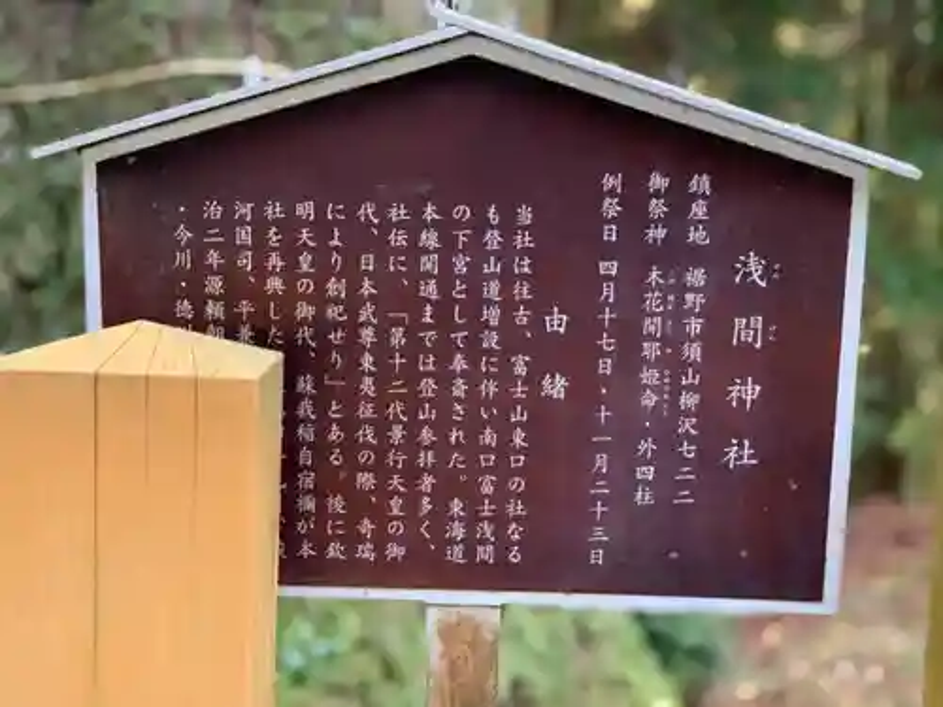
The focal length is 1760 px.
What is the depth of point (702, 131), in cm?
222.0
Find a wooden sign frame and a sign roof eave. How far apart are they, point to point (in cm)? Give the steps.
Wooden sign frame: pixel (593, 85), depth ≈ 221.0 cm
Sign roof eave: pixel (521, 44), depth ≈ 218.0 cm
Gap in the image plane ≈ 10.2 cm
Depth gap = 221.0 - 218.0 = 3.0 cm
Straight-line distance = √(gap in the image plane² + depth gap²) = √(10.2² + 3.0²) = 10.6 cm
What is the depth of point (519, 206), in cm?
225.2
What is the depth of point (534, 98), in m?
2.23
